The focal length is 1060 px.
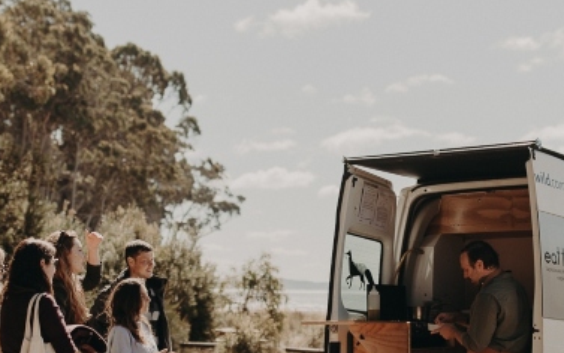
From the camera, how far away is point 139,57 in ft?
158

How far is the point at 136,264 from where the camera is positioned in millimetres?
6796

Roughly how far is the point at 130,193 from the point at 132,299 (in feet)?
121

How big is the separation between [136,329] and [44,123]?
3406 centimetres

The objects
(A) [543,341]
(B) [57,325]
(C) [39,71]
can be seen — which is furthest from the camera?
(C) [39,71]

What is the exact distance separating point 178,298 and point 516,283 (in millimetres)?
17063

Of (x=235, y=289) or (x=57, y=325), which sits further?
(x=235, y=289)

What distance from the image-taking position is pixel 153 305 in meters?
7.13

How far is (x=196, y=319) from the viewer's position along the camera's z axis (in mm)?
23856

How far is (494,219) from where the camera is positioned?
312 inches

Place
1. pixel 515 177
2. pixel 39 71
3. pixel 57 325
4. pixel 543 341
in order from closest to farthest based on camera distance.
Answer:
pixel 57 325
pixel 543 341
pixel 515 177
pixel 39 71

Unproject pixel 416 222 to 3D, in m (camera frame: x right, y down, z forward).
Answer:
(1.01, 0.34, 7.95)

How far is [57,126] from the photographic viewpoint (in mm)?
40037

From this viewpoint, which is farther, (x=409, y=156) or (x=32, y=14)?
(x=32, y=14)

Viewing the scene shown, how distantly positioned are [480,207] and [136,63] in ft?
136

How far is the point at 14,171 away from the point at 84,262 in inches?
787

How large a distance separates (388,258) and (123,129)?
34589 millimetres

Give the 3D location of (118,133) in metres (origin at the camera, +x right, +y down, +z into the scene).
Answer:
(-6.41, -1.66, 42.29)

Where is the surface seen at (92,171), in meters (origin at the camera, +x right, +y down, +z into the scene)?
(-7.38, -0.19, 41.67)

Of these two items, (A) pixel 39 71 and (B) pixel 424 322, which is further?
(A) pixel 39 71

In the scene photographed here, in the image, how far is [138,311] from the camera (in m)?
6.34

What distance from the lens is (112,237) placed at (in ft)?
73.6

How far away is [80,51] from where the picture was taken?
39410mm
